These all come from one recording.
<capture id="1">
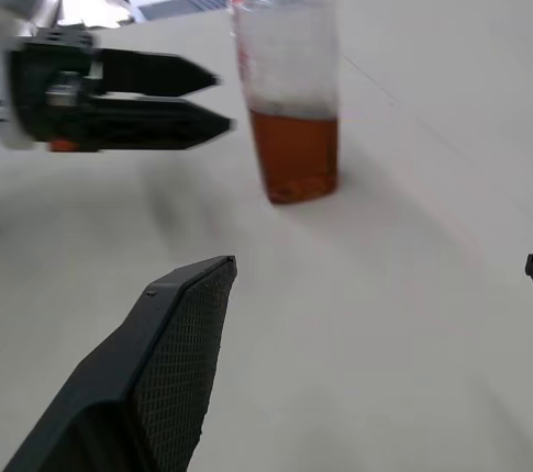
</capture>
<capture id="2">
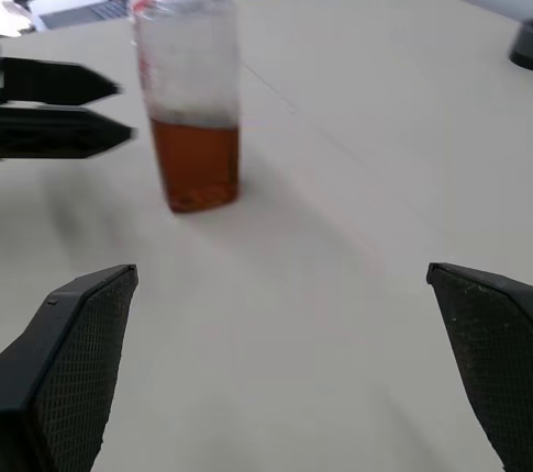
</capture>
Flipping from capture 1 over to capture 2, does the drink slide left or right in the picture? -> left
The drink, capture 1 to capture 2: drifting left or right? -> left
